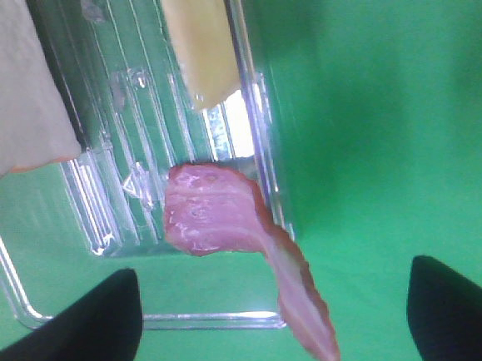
The pink-red bacon strip located at 234,225 lies ahead of the gripper tips, along the gripper axis, by 74 mm.
The side offset from the fingertips to the pink-red bacon strip located at 234,225 works out to 14 mm to the left.
